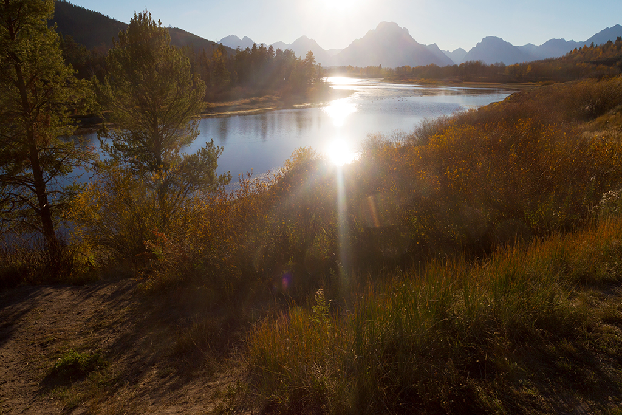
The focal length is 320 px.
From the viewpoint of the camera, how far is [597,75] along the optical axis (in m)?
37.5

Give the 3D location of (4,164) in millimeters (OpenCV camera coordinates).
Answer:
(-12144, -1709, 12766)

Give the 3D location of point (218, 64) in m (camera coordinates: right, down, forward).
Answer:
(-19.59, -30.38, 68.56)

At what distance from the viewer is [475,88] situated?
252 ft

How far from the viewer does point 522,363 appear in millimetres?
2654

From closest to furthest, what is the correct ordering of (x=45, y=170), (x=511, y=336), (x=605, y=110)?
(x=511, y=336)
(x=45, y=170)
(x=605, y=110)

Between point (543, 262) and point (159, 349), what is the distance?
5.33 metres

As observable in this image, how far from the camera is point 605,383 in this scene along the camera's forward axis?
2398 mm

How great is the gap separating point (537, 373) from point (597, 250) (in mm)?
2508

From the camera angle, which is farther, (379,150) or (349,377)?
(379,150)

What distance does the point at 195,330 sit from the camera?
4.85 meters

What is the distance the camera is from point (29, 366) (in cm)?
463

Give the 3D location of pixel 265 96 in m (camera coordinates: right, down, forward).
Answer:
(-9.60, -23.27, 67.44)

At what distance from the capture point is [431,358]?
2.77 metres

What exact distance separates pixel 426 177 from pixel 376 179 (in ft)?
4.26

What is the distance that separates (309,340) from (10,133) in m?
14.8

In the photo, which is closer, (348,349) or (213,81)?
(348,349)

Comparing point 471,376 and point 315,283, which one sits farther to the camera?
point 315,283

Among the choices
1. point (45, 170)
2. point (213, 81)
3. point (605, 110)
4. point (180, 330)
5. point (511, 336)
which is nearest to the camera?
point (511, 336)

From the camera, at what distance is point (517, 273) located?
357 cm

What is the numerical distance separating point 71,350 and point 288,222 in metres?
4.14

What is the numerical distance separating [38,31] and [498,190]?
16645 mm

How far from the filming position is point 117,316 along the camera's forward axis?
19.7 feet
